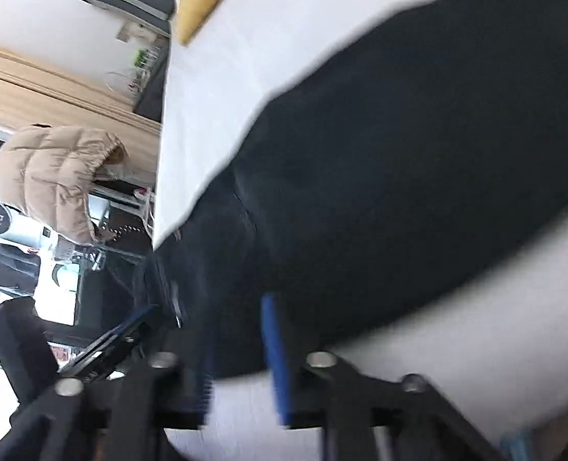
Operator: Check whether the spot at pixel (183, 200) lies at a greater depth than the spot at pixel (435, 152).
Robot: Yes.
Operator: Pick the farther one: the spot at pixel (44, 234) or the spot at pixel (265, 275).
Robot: spot at pixel (44, 234)
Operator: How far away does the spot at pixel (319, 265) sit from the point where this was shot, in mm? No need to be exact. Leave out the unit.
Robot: 208
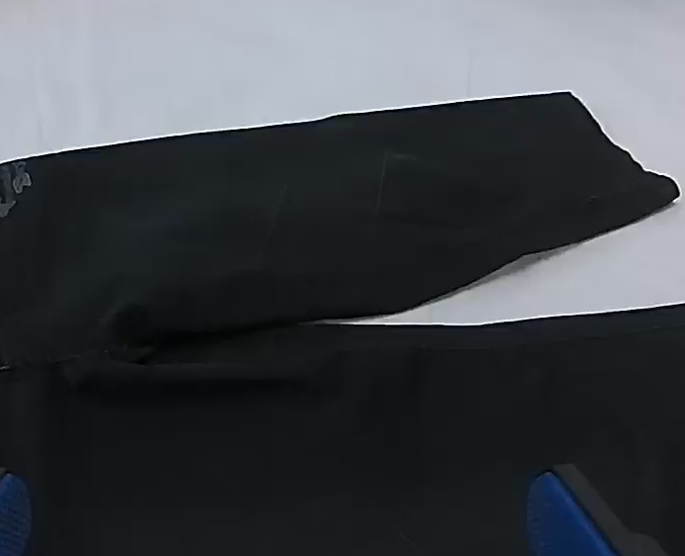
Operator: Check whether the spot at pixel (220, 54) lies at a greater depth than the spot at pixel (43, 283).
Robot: Yes.
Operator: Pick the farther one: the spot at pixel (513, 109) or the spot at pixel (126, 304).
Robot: spot at pixel (513, 109)
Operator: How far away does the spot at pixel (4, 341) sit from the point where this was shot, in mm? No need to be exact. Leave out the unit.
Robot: 310
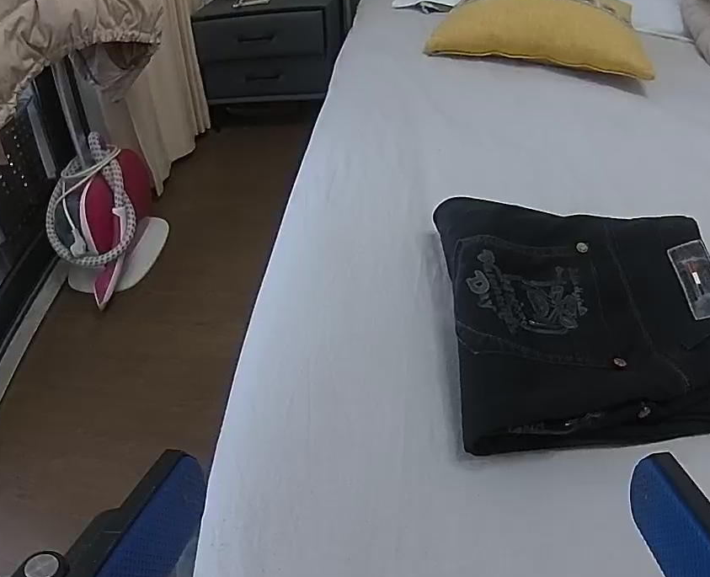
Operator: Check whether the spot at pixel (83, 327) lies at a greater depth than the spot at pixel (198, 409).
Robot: Yes.
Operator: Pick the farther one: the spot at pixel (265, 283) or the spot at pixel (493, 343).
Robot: spot at pixel (265, 283)
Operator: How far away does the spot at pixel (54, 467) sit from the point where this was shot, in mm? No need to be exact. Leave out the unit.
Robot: 1116
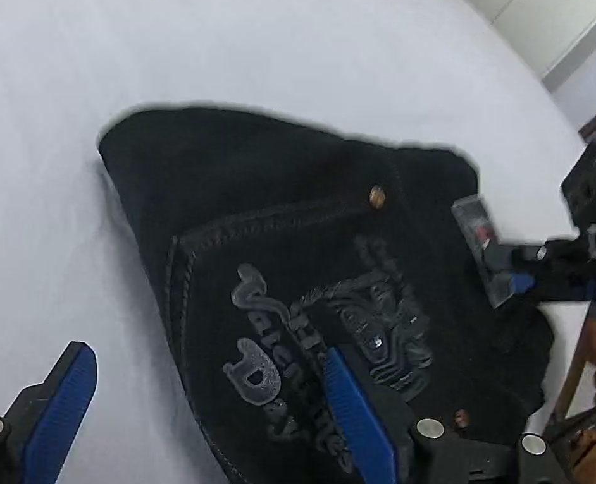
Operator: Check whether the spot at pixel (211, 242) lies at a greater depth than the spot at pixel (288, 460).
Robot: Yes.
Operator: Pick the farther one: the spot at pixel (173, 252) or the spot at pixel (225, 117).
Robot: spot at pixel (225, 117)
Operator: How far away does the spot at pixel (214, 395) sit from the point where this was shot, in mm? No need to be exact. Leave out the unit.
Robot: 138
